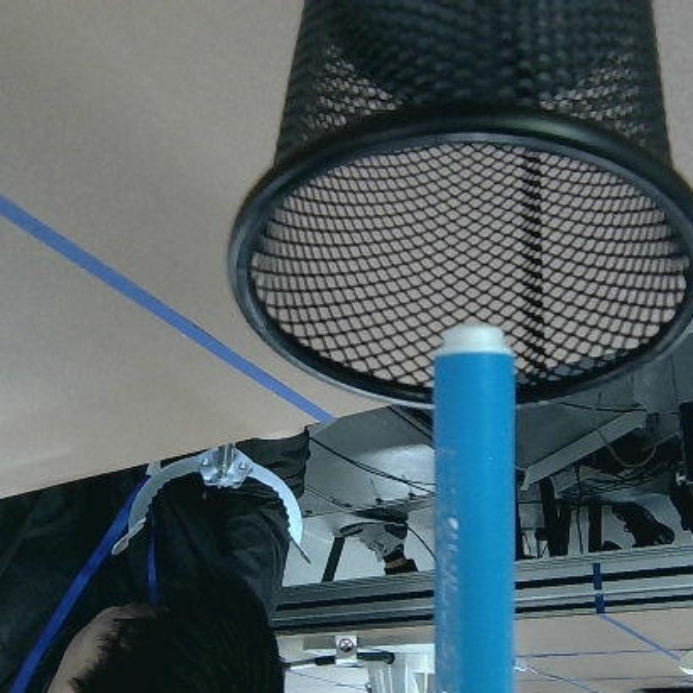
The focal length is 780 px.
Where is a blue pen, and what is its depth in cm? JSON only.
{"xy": [474, 575], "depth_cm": 12.9}
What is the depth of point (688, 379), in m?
1.425
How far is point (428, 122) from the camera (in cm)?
11.3
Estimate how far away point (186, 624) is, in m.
0.779
